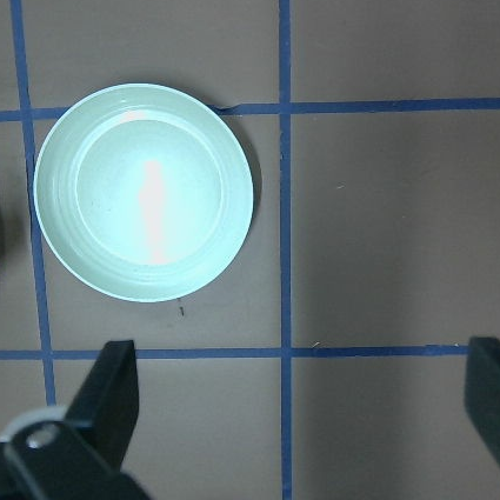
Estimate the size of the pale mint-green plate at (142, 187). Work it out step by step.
Physical span ≈ 19.7 cm
Opposite edges: (33, 192), (252, 192)
Span in pixels = 252 − 33 = 219 px
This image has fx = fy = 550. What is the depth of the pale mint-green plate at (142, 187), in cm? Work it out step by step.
Distance = focal length × physical span / span in pixels = 550 × 19.7 / 219 = 49.5 cm
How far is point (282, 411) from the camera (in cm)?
55.2
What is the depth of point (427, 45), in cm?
48.7
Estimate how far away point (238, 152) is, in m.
0.488
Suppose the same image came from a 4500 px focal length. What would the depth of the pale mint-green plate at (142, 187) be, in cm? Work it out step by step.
Distance = focal length × physical span / span in pixels = 4500 × 19.7 / 219 = 404.8 cm
